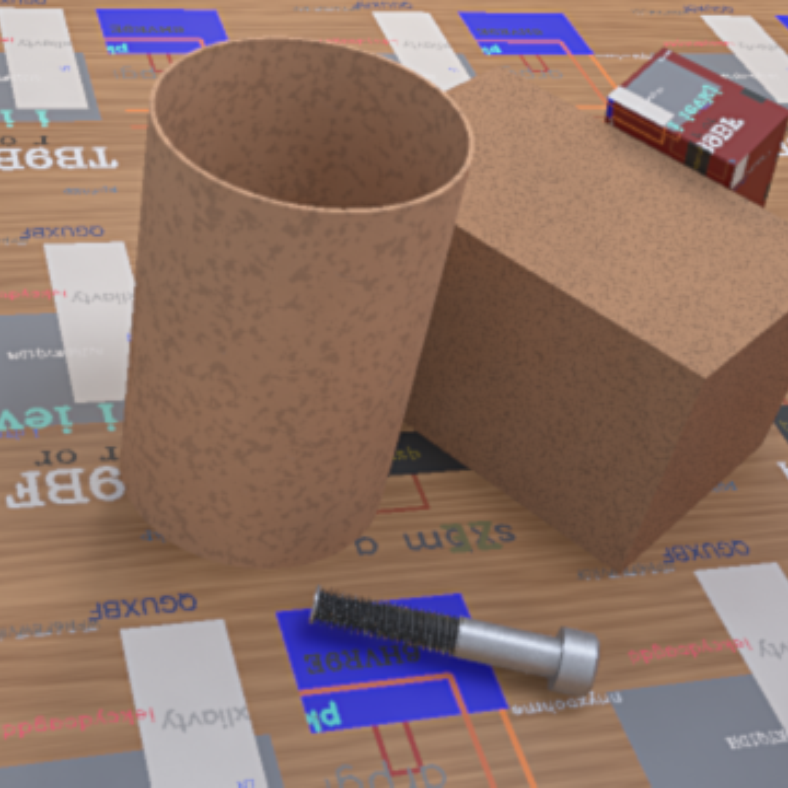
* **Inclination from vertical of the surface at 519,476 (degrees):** 0°
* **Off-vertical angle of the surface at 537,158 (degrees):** 90°
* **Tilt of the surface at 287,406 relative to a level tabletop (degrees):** 90°
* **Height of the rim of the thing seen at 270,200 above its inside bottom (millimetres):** 108 mm
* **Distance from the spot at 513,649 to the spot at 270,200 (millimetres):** 125 mm
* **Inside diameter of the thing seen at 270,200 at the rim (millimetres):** 70 mm
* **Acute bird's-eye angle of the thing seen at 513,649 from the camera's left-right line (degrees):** 6°
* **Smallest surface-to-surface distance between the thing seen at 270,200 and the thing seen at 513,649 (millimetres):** 14 mm
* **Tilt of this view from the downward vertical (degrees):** 50°
